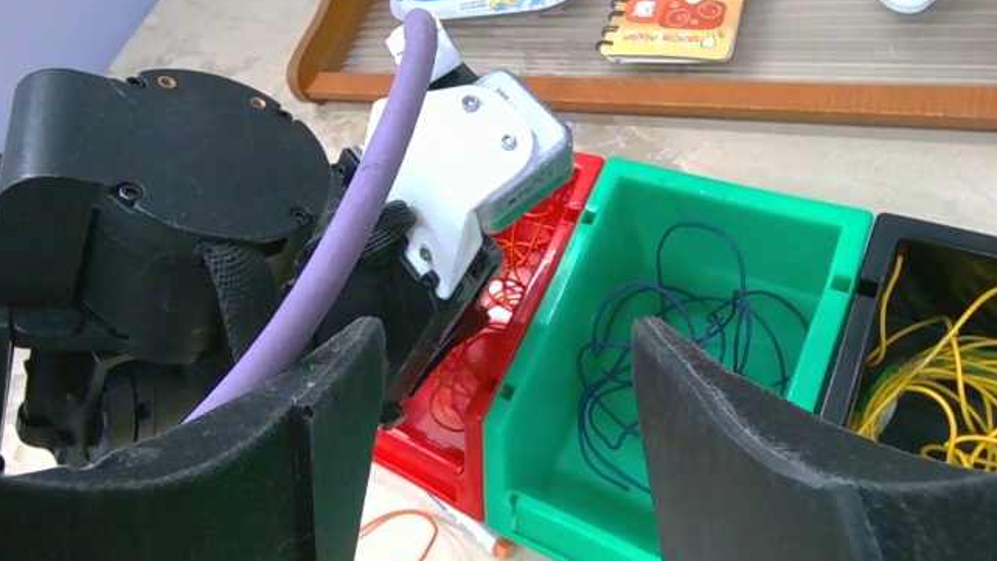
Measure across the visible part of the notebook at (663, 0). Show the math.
True size ≈ 8.2 cm
Endpoints: (612, 0), (743, 0)
Apparent size = 743 − 612 = 131 px
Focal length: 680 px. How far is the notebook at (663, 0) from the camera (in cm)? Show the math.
Distance = focal length × true size / apparent size = 680 × 8.2 / 131 = 42.6 cm
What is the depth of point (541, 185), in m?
0.219
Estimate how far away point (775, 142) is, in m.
0.392
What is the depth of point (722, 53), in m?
0.397
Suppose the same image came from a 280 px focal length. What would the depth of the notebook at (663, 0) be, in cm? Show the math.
Distance = focal length × true size / apparent size = 280 × 8.2 / 131 = 17.5 cm
